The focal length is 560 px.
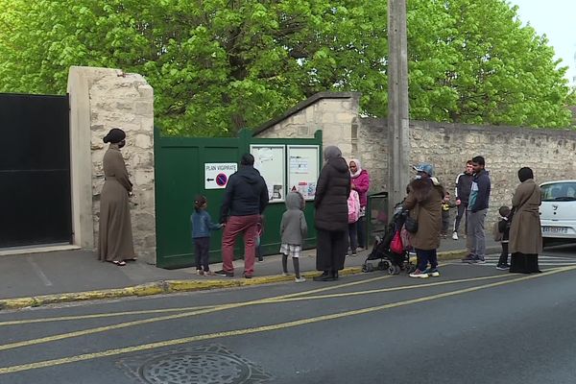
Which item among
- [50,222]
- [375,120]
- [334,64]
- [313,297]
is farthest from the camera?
[334,64]

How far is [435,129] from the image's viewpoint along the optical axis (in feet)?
45.6

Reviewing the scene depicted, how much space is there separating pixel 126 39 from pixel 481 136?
958cm

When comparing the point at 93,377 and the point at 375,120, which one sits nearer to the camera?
the point at 93,377

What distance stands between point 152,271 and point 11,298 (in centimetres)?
204

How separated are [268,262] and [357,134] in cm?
350

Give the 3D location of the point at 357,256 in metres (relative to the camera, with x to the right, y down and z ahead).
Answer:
(1.32, 1.23, 10.66)

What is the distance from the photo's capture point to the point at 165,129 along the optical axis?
15.3m

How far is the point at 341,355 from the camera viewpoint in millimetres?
4855

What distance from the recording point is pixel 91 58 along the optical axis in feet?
47.0

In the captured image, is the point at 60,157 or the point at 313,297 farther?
the point at 60,157

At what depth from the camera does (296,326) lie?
18.8ft

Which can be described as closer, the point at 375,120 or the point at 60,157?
the point at 60,157

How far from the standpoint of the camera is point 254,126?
15453mm

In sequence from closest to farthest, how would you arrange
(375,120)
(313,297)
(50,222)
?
(313,297), (50,222), (375,120)

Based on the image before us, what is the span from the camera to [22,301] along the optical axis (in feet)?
20.8

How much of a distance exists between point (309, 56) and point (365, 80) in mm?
1711

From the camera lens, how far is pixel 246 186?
26.6 ft

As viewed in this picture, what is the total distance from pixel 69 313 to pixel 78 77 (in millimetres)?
3996

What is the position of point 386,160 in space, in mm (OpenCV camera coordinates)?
(2211, -701, 12656)

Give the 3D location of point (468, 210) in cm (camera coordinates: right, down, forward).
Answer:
(329, 34, 1023)

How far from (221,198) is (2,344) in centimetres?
523

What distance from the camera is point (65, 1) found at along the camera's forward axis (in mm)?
14602
